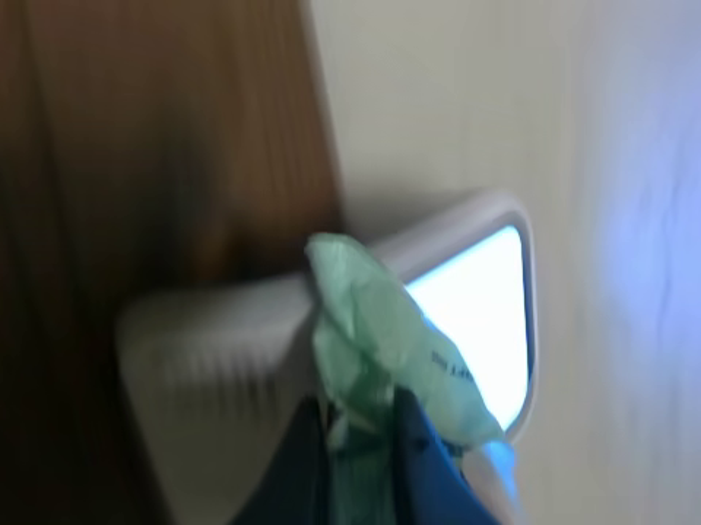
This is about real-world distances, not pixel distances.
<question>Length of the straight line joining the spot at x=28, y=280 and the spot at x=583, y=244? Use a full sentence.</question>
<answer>As the crow flies, the spot at x=28, y=280 to the spot at x=583, y=244 is 197 mm.</answer>
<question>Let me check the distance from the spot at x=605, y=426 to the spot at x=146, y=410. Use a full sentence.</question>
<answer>The real-world distance between the spot at x=605, y=426 and the spot at x=146, y=410 is approximately 210 mm.</answer>
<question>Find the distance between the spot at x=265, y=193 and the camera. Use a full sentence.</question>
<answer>The range from the camera to the spot at x=265, y=193 is 178 mm.</answer>
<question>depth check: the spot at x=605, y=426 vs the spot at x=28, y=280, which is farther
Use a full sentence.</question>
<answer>In this photo, of the spot at x=605, y=426 and the spot at x=28, y=280, the more distant one is the spot at x=605, y=426.</answer>
